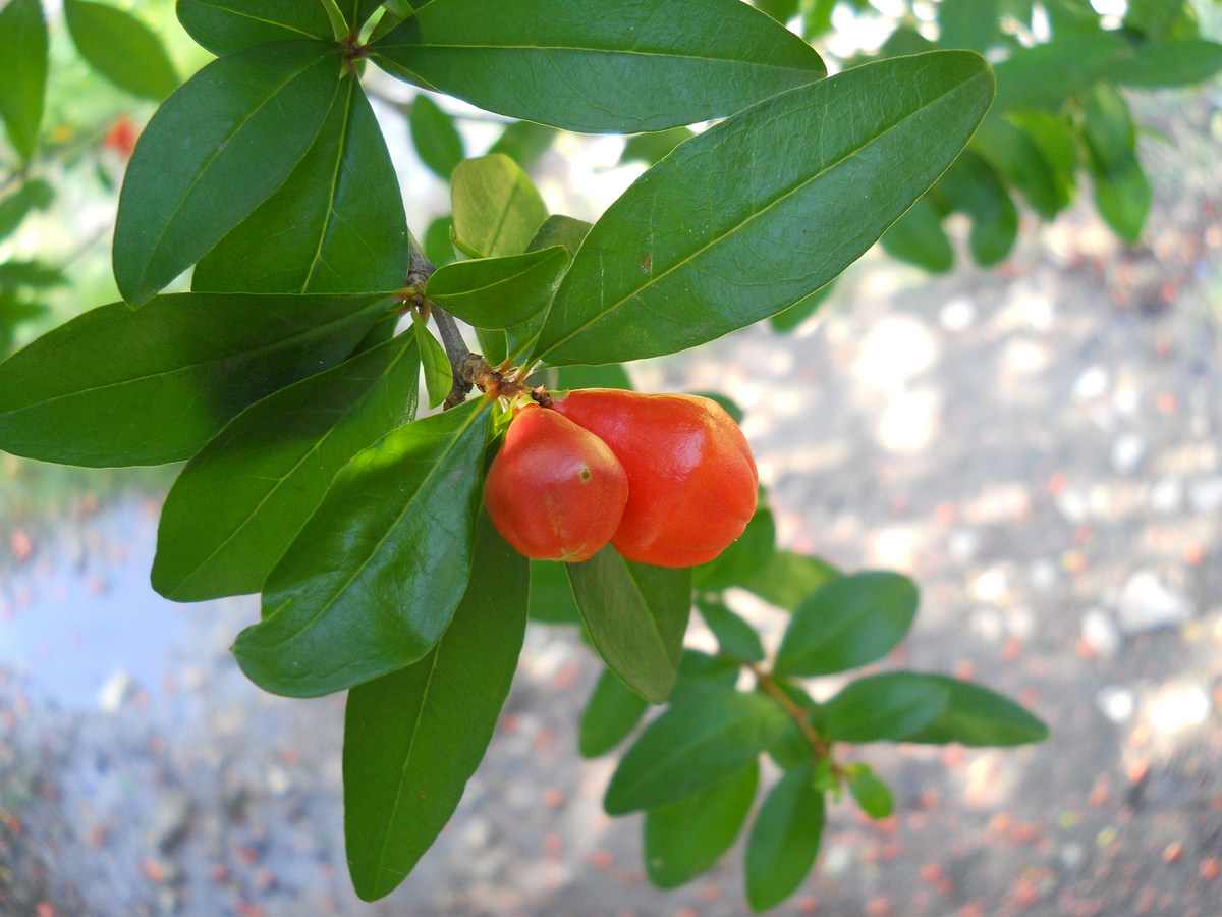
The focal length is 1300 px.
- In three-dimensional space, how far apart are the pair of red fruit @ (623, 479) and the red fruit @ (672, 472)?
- approximately 6 mm
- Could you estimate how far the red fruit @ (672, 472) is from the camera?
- approximately 141 mm
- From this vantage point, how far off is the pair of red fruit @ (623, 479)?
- approximately 139 mm
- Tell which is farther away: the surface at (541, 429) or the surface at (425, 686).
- the surface at (425, 686)
